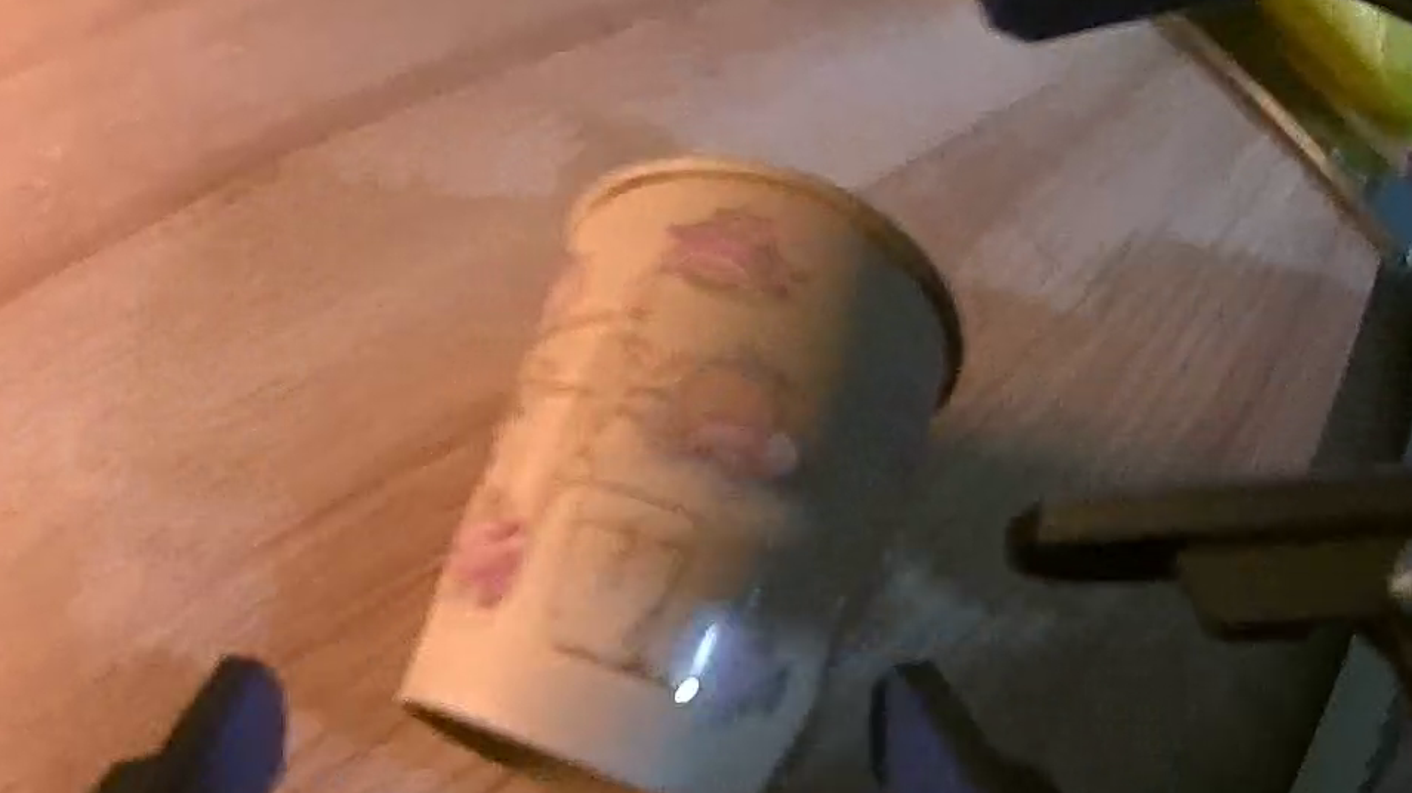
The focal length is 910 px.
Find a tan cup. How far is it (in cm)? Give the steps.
Position in the image: (742, 361)
Opposite edges: (513, 408), (875, 563)
Size in pixels = √((875 − 513)² + (563 − 408)²) = 394 px
Physical size ≈ 5.2 cm
Distance = focal length × physical size ÷ size in pixels = 910 × 5.2 ÷ 394 = 12.0 cm
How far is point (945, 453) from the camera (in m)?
0.188
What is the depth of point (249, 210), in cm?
21.1
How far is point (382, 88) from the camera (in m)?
0.244
